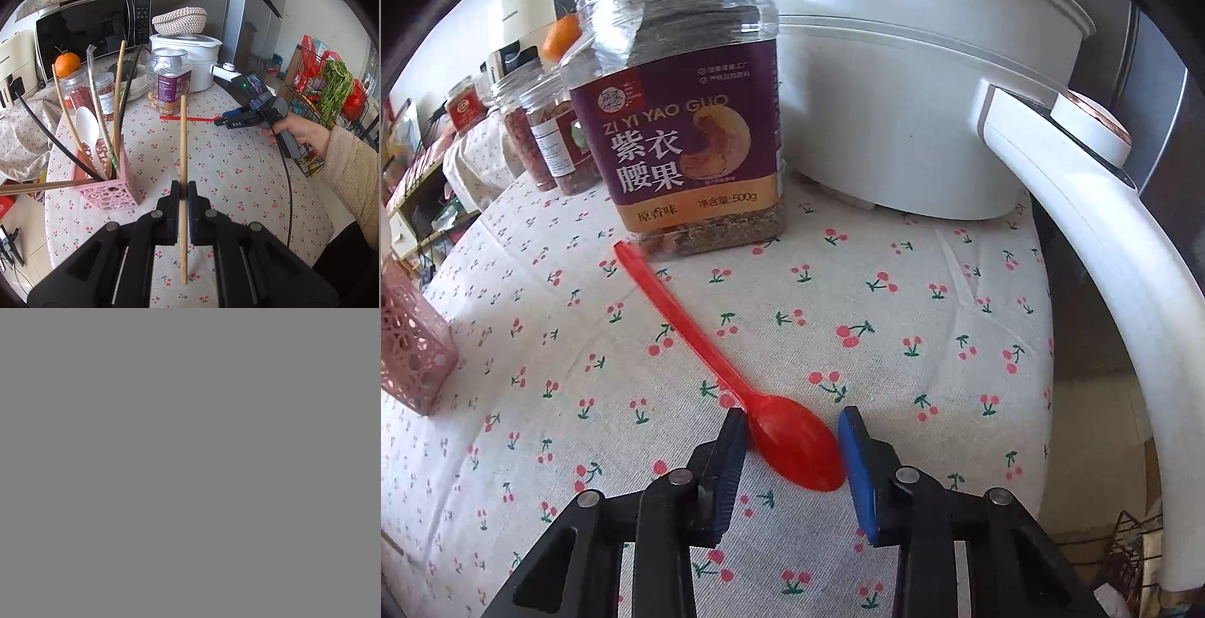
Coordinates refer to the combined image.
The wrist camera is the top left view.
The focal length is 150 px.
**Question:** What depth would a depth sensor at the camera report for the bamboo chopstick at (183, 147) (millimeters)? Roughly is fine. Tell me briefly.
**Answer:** I'd estimate 135 mm.

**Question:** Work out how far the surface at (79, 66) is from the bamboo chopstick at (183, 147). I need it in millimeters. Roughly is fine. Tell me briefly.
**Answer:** I'd say 418 mm.

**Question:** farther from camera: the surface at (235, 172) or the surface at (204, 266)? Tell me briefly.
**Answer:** The surface at (235, 172) sits farther back.

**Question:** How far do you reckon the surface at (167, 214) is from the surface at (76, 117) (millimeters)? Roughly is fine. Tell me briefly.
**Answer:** roughly 174 mm

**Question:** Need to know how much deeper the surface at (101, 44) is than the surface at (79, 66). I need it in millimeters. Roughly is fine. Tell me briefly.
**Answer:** Estimated 68 mm.

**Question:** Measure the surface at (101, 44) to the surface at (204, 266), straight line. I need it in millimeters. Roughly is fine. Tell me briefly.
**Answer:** Estimated: 676 mm.

